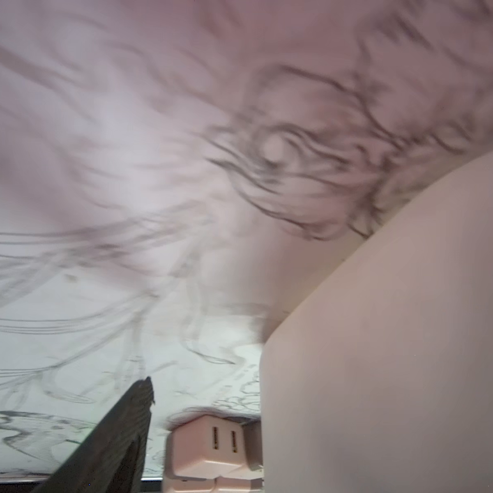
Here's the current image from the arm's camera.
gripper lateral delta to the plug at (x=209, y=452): 1.9 cm to the left
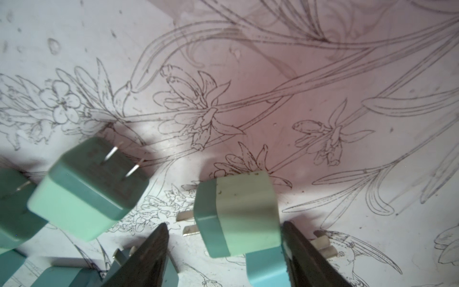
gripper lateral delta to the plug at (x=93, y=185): 6.5 cm to the left
